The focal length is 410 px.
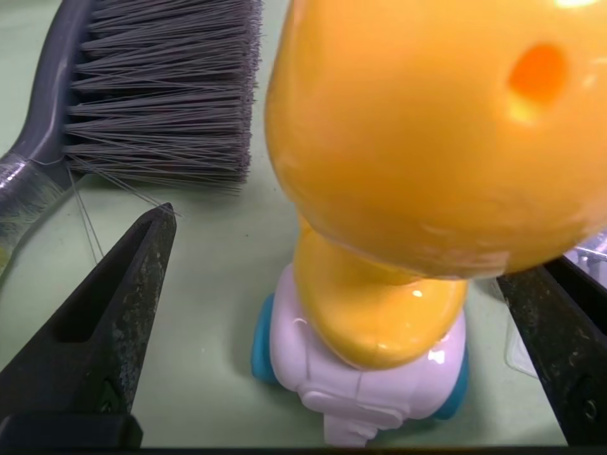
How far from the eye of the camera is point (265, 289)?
0.455ft

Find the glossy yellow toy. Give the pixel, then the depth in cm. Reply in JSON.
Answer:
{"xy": [458, 126], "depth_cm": 4.0}

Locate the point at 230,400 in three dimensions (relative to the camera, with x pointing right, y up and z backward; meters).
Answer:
(-0.022, -0.052, -0.121)

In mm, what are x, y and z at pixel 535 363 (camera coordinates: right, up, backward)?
(54, -32, -95)

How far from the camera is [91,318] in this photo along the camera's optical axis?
0.262ft

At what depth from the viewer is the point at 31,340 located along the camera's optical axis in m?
0.071

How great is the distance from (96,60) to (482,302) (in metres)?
0.153

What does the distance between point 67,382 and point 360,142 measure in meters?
0.059

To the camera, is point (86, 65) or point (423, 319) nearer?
point (423, 319)

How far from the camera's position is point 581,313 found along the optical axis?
0.081 metres

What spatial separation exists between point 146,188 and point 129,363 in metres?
0.088

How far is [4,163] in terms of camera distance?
4.87 inches

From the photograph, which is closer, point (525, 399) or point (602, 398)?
point (602, 398)

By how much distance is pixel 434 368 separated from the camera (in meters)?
0.093

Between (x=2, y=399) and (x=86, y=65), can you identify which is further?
(x=86, y=65)

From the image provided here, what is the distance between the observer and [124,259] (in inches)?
3.65

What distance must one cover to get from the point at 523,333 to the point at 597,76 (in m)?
0.079

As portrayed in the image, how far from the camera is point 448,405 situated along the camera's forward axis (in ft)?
0.335
